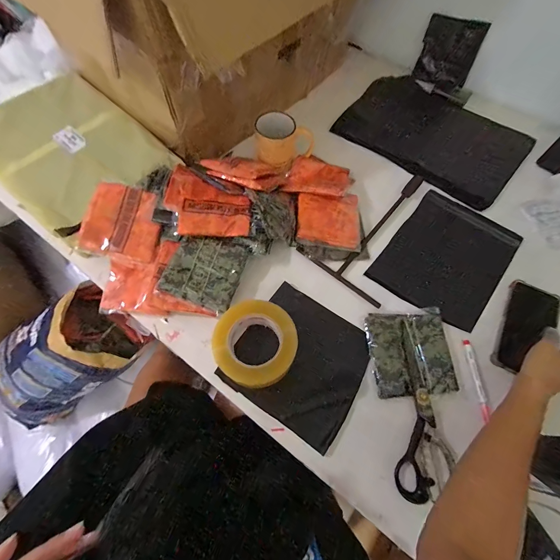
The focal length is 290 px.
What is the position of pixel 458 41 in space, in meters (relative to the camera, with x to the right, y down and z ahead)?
(0.416, -0.555, 0.677)

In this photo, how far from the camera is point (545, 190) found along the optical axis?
60.7cm

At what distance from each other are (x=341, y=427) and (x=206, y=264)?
0.331 metres

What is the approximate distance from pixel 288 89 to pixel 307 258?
16.94 inches

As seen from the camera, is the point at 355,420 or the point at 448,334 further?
the point at 448,334

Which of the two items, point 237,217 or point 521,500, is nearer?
point 521,500

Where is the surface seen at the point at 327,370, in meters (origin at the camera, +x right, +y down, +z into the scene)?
(0.075, 0.144, 0.461)

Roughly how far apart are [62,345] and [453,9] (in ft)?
3.980

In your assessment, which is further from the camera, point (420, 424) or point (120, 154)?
point (120, 154)

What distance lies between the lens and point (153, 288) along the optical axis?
0.476 metres

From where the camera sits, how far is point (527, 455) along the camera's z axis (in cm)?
30.8

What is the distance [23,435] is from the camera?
1.059m

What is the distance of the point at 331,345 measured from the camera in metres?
0.480

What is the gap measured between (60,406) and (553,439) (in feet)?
4.151

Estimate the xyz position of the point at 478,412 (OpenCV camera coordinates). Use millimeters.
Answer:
(290, 193, 423)

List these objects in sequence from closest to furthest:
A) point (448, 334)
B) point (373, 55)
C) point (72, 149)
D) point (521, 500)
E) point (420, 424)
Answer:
point (521, 500), point (420, 424), point (448, 334), point (72, 149), point (373, 55)

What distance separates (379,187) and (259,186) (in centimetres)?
27.2

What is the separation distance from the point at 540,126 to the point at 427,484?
0.771m

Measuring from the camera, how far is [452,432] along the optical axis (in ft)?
1.386

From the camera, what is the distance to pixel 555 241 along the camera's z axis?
1.786 ft

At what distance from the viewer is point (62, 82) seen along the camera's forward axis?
64.7cm

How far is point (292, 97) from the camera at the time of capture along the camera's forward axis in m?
0.710

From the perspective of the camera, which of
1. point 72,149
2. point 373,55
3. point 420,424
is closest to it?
point 420,424
